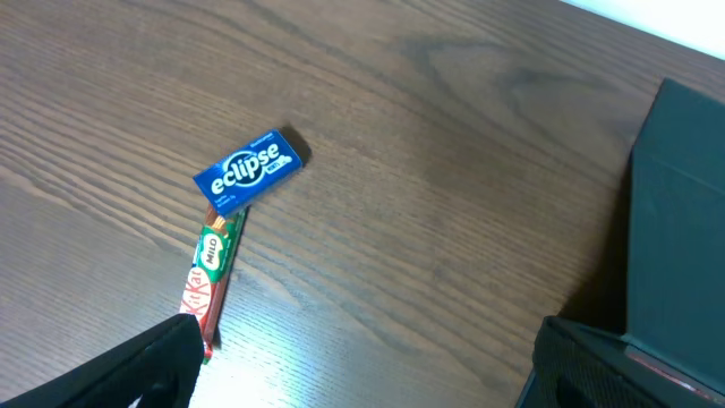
- On a centred gripper, which side is a bumper pad against the green-and-red KitKat Milo bar least needed, right or left?
[A] right
[B] left
- [A] right
- Which side edge, right or left, would the green-and-red KitKat Milo bar leave the frame through if it took the longest horizontal path out?
[A] left
[B] right
- [B] right
